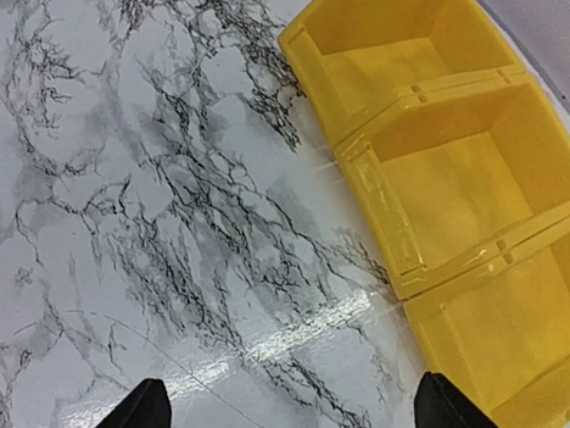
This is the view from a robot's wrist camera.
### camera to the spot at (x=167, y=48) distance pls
Maybe 36.2 centimeters.

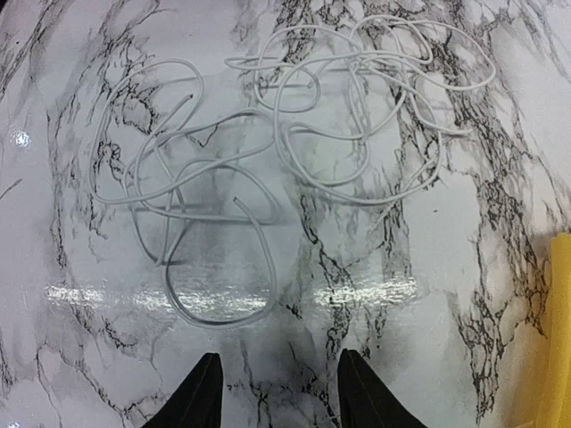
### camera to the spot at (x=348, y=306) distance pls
Maybe 12.0 centimeters.

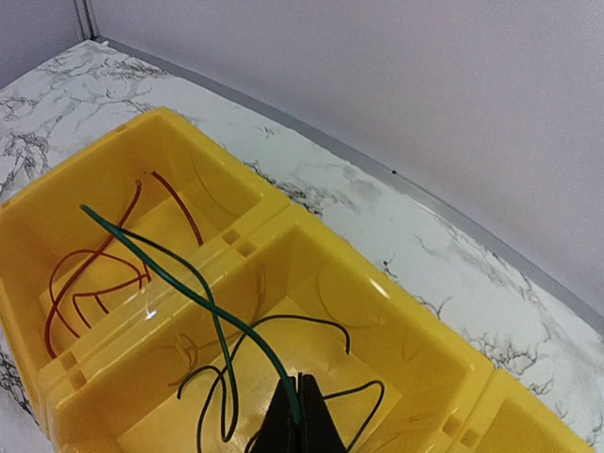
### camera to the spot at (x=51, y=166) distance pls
Maybe 26.5 centimeters.

